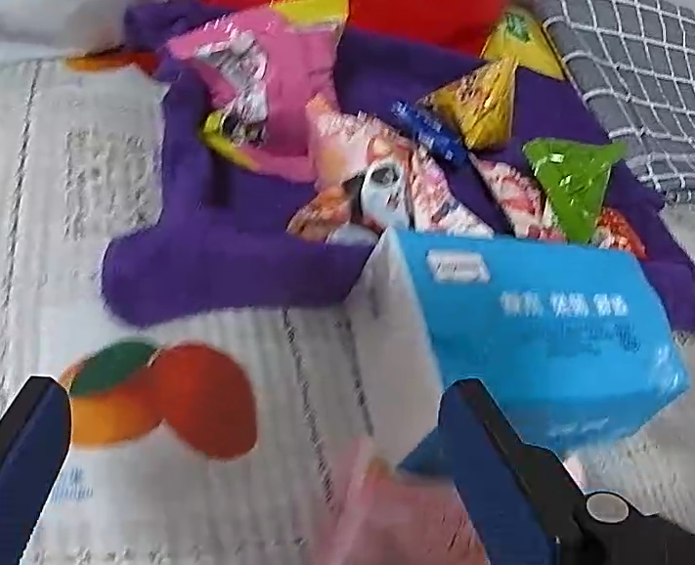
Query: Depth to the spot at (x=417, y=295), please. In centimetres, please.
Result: Estimated at 22.7 centimeters.
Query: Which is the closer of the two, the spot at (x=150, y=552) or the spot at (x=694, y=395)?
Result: It's the spot at (x=150, y=552).
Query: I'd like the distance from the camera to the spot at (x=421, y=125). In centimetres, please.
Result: The depth is 34.5 centimeters.
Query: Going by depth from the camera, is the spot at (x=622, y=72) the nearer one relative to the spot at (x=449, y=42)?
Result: nope
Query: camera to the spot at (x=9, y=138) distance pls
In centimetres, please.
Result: The spot at (x=9, y=138) sits about 27.4 centimeters away.
